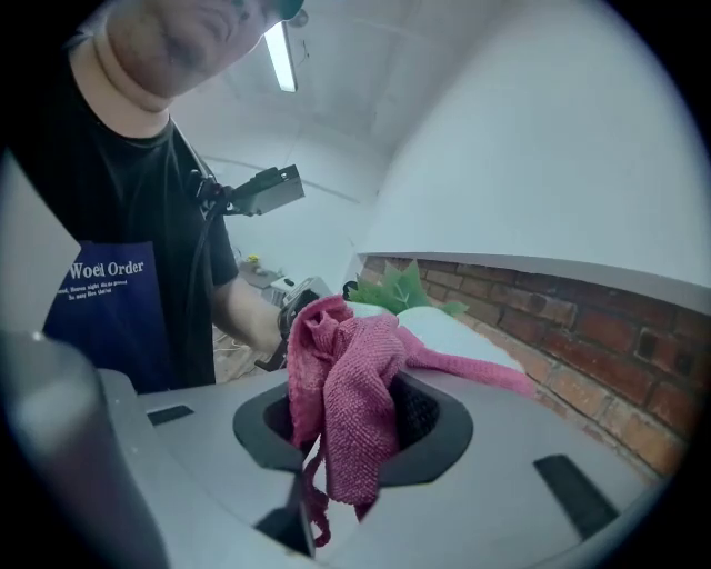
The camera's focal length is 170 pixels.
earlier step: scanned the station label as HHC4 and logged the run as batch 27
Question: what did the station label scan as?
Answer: the station label scanned as HHC4.

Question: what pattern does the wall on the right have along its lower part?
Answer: red and brown brickwork

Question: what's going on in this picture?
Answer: a pink textured cloth is bunched up at a dark-rimmed opening in front of the camera, while a person in a black t-shirt stands to the left in a white room with a brick wall.

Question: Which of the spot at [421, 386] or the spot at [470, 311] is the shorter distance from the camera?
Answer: spot at [421, 386]

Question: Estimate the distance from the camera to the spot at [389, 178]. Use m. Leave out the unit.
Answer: 1.906

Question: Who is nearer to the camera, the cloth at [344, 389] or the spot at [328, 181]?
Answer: cloth at [344, 389]

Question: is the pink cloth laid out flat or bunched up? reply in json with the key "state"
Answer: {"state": "bunched up"}

